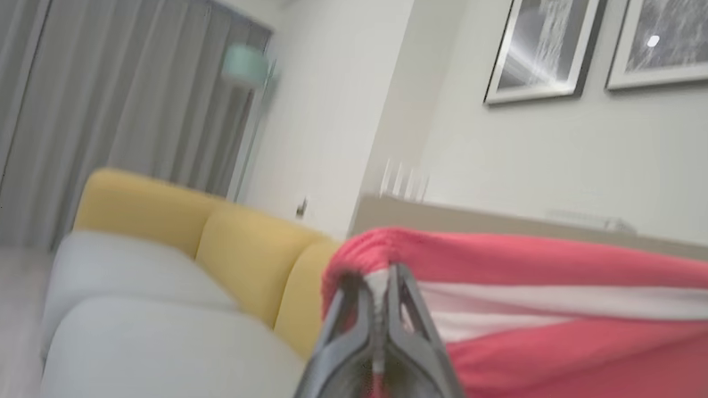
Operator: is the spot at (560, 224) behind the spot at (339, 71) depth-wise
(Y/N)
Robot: N
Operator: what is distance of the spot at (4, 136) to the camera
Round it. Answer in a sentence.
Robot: The z-distance from the camera to the spot at (4, 136) is 276 centimetres.
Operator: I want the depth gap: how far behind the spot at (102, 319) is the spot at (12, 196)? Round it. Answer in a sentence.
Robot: The distance from the camera to the spot at (12, 196) minus the distance to the spot at (102, 319) comes out to 177 centimetres.
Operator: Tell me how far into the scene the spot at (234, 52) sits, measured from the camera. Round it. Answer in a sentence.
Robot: The photo places the spot at (234, 52) at a depth of 299 centimetres.
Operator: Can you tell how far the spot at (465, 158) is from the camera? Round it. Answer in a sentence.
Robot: In camera coordinates, the spot at (465, 158) has a depth of 173 centimetres.
